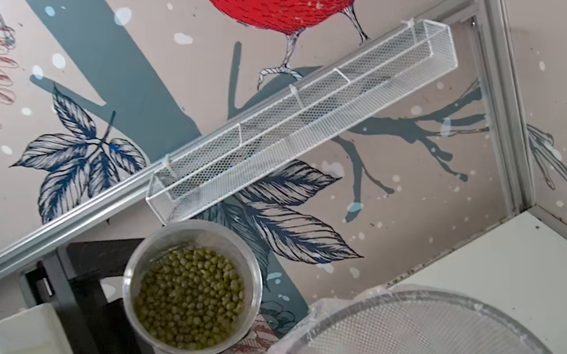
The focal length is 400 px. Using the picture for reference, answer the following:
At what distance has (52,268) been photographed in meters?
0.238

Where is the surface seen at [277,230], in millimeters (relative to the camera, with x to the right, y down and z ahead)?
(-7, 92, 723)

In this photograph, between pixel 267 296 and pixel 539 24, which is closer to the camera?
pixel 539 24

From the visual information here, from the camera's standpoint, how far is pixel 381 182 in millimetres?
716

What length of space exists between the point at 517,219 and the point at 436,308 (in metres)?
0.488

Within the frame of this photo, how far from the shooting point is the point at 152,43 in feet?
1.982

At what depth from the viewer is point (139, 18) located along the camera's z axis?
59.2cm

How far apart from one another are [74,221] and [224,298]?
1.778 feet

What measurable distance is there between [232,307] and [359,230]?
0.579 metres

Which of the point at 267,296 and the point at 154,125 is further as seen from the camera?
the point at 267,296

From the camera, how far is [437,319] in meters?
0.308

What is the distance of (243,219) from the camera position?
2.320 feet

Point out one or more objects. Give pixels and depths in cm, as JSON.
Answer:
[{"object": "open jar", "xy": [191, 290], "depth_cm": 19.1}]

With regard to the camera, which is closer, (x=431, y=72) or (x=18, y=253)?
(x=431, y=72)

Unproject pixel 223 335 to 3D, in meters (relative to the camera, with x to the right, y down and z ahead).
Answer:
(-0.028, 0.071, 0.188)

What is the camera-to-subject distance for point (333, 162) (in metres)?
0.693

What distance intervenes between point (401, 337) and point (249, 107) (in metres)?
0.416

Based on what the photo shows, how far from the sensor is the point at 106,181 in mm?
656
